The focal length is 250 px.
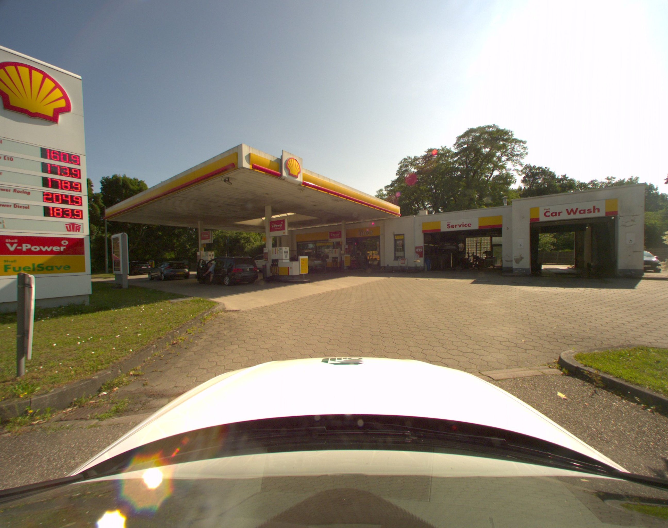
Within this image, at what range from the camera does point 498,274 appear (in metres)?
14.9

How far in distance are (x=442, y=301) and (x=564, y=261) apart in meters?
31.8

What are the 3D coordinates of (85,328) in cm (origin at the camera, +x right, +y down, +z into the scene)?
(-546, 140, 540)

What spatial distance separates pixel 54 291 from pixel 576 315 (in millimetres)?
13924

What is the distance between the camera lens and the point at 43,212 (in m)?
7.07

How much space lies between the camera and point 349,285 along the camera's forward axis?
1297 centimetres

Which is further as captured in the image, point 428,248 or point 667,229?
point 428,248

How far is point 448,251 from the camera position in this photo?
2255 centimetres

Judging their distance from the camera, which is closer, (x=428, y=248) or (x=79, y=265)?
(x=79, y=265)

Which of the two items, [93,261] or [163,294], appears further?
[163,294]

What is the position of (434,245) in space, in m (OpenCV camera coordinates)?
(9.42, -1.61, 24.45)

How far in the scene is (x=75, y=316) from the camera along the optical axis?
657cm

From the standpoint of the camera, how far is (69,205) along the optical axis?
7449mm

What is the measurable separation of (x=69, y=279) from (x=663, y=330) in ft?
47.1

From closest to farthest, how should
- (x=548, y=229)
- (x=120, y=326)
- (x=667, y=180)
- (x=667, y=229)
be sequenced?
(x=667, y=229) < (x=120, y=326) < (x=548, y=229) < (x=667, y=180)

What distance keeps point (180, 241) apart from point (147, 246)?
519 centimetres

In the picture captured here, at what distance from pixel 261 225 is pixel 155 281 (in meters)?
10.6

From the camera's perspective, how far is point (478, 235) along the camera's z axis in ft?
84.0

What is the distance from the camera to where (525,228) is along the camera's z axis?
582 inches

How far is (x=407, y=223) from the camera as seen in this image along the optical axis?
2071cm

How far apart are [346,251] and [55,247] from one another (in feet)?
60.0

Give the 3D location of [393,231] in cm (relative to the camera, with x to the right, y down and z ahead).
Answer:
(472, -265, 2142)

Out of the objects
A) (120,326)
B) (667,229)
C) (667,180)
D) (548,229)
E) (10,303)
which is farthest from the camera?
(667,180)
